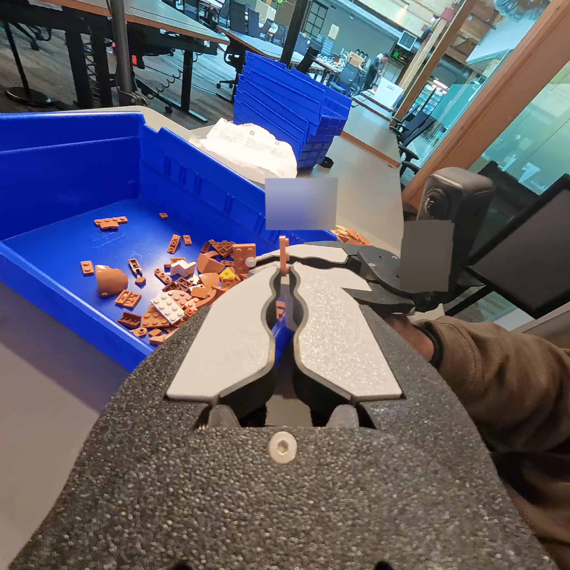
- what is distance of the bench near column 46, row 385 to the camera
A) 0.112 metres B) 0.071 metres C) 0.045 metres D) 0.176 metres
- D
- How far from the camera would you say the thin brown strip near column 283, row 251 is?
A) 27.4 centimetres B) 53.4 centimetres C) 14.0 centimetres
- C
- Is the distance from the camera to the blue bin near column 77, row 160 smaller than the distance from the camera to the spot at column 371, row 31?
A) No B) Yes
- B
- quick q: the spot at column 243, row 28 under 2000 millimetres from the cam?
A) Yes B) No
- B
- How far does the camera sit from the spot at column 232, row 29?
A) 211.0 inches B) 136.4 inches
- B
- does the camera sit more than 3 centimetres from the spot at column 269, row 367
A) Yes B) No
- A
